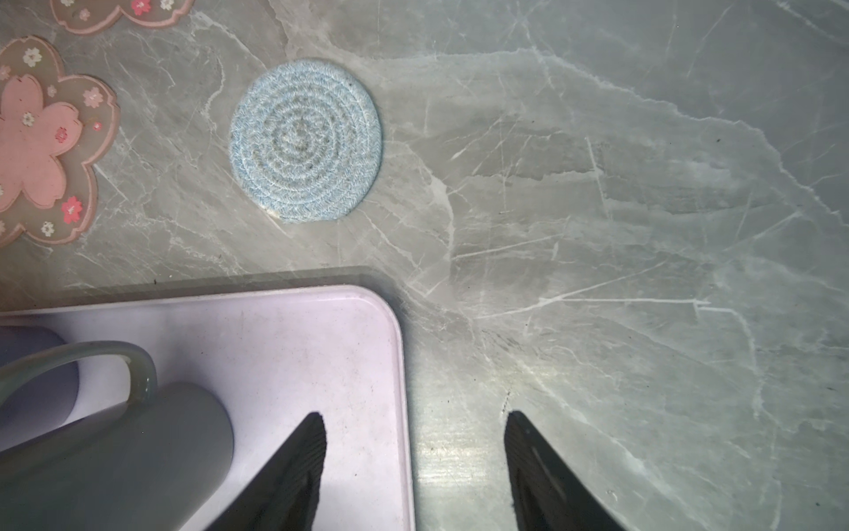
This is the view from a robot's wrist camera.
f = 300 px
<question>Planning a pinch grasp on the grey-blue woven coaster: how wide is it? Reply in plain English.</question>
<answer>Roughly 106 mm.</answer>
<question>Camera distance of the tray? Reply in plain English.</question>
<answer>199 mm from the camera.</answer>
